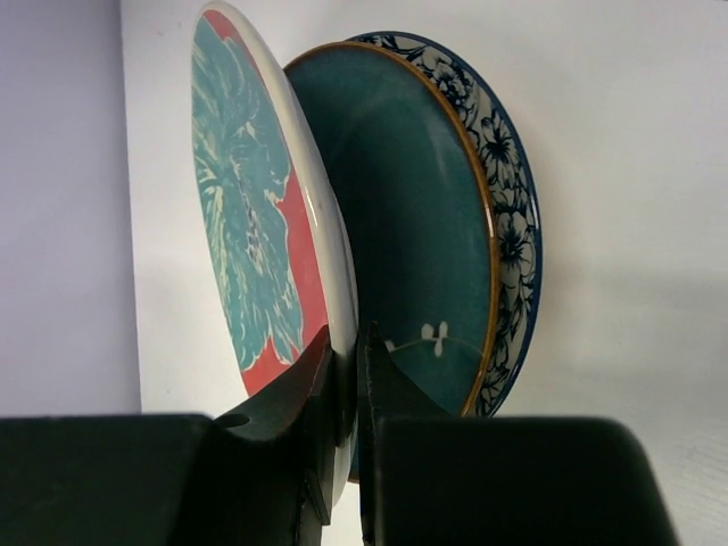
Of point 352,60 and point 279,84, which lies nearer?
point 279,84

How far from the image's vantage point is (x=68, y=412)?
0.619m

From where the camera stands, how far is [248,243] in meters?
0.210

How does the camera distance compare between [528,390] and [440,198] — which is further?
[528,390]

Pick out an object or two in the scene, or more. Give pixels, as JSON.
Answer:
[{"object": "dark teal plate", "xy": [410, 216]}]

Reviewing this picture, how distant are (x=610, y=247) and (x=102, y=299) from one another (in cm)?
64.9

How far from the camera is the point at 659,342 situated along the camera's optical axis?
0.171m

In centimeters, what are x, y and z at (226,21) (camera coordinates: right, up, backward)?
(-4.8, 8.7, -15.2)

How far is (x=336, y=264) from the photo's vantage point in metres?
0.115

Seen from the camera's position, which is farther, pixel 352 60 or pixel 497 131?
pixel 352 60

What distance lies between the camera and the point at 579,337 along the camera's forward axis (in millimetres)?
193

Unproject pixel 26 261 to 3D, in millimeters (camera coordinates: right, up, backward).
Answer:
(-429, 19, -561)

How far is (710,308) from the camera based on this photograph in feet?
0.521

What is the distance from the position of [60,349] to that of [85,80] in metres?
0.357

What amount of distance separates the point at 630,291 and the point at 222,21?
0.183 meters

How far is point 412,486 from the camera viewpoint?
0.030 m

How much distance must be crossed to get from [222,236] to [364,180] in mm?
91

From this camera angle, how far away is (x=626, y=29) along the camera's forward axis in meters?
0.172
